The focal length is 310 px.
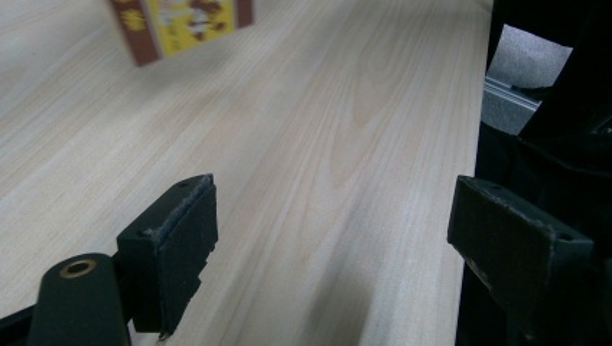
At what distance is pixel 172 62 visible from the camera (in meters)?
0.177

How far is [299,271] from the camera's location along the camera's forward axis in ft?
0.429

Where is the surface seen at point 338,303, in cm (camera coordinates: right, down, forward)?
(1.3, 5.3, 12.7)

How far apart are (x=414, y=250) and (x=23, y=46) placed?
226 millimetres

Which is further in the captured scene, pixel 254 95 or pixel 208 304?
pixel 254 95

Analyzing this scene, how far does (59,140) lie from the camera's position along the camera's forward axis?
0.142m

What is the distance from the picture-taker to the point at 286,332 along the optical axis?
0.119 m

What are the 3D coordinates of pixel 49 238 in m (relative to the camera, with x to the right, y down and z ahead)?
(-0.100, 0.026, 0.121)

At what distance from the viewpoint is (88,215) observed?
0.420 ft

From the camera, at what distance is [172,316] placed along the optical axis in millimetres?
67

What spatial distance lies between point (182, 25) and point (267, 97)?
0.182ft

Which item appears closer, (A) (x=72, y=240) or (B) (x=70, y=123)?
(A) (x=72, y=240)

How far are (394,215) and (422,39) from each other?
0.481 ft

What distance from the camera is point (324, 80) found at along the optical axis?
190mm

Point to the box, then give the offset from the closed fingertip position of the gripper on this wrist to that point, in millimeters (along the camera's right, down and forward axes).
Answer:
[179, 23], offset (-65, -73, 23)

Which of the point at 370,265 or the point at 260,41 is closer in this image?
the point at 370,265

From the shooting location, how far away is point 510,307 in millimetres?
70

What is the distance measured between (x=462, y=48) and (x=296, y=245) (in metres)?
0.197
